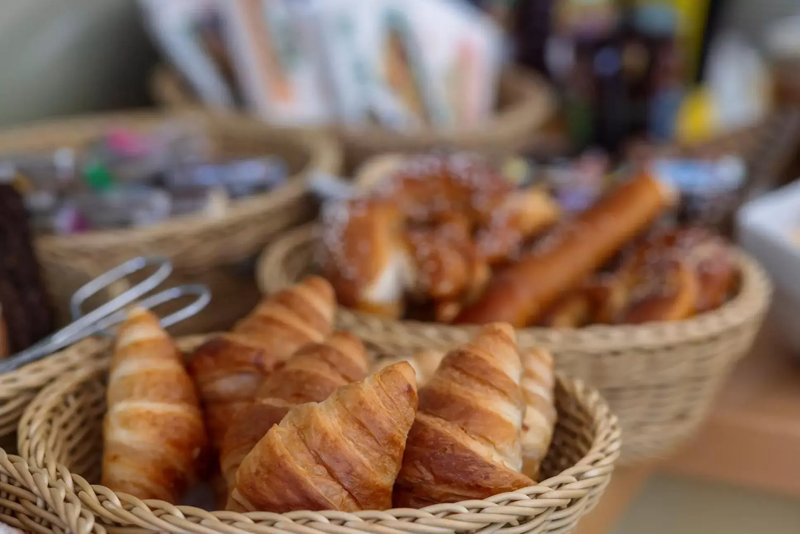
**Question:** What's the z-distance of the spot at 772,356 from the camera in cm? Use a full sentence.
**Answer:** Seen from the camera, the spot at 772,356 lies at a depth of 86.1cm.

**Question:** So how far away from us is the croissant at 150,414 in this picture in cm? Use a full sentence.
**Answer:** The distance from the camera to the croissant at 150,414 is 57.3cm.

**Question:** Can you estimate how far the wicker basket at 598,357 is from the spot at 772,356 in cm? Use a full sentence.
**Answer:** Taking depth into account, the spot at 772,356 and the wicker basket at 598,357 are 23.9cm apart.

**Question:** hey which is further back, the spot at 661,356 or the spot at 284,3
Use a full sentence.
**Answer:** As for the spot at 661,356 and the spot at 284,3, the farther away is the spot at 284,3.

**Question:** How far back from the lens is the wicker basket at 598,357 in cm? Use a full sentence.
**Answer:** The camera is separated from the wicker basket at 598,357 by 68.4cm.

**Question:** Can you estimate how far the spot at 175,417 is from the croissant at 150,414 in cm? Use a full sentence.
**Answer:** The croissant at 150,414 and the spot at 175,417 are 1.3cm apart.

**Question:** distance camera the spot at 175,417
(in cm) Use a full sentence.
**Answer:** The distance between the camera and the spot at 175,417 comes out to 57.8cm.

